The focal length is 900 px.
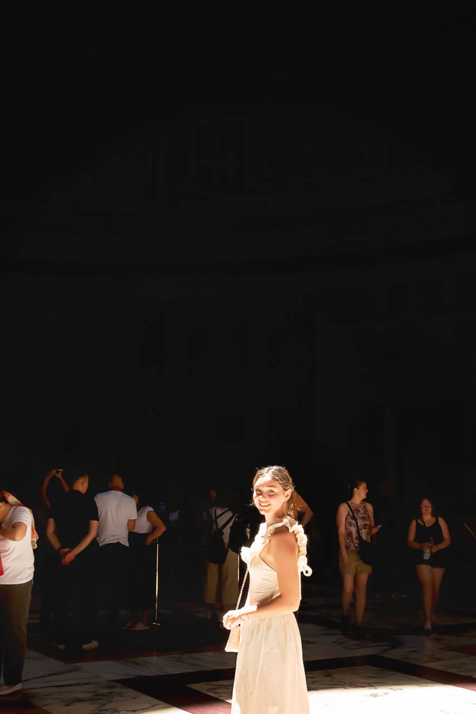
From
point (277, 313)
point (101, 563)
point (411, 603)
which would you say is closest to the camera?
point (101, 563)

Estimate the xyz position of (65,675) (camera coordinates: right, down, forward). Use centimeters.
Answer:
(-158, 291, 818)

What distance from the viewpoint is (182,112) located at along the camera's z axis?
21.5 meters

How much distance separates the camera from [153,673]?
8.30 m

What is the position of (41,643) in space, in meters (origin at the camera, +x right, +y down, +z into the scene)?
(-2.12, 3.11, 9.72)

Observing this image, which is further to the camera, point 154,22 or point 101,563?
point 154,22

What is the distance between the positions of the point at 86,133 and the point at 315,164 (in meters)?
5.43

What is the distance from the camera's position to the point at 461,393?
61.5 feet

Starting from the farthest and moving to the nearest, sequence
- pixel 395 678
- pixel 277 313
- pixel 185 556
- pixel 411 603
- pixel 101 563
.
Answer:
pixel 277 313
pixel 185 556
pixel 411 603
pixel 101 563
pixel 395 678

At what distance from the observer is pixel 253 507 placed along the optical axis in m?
9.40

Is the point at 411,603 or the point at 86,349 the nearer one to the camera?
the point at 411,603

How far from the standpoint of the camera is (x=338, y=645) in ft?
32.1

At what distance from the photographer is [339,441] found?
1949cm

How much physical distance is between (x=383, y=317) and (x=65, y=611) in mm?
11883

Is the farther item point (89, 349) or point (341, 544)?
point (89, 349)

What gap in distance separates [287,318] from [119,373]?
4.05 m

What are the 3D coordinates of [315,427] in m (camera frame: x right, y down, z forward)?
(1.68, 1.54, 19.57)

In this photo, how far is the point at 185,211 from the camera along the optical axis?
20.9 meters

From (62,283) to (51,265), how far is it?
1.54ft

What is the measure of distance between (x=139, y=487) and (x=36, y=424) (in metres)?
2.70

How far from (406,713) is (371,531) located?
12.2 feet

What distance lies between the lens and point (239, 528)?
9708mm

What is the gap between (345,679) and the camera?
8.10 meters
